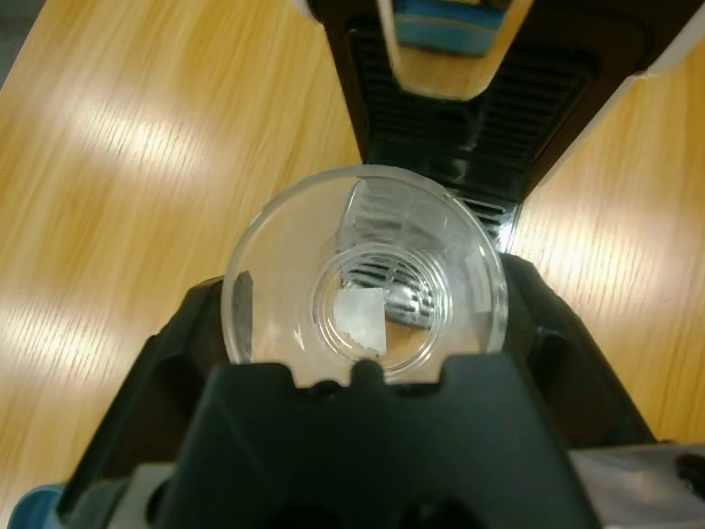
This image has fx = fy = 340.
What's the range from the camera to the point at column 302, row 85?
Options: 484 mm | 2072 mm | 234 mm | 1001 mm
234 mm
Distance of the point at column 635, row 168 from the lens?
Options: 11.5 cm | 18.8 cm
18.8 cm
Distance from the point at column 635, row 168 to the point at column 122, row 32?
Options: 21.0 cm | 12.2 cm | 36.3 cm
36.3 cm
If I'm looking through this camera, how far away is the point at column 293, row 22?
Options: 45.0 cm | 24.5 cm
24.5 cm
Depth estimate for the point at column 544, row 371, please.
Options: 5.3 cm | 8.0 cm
8.0 cm
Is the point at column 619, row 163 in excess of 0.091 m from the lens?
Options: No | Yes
Yes
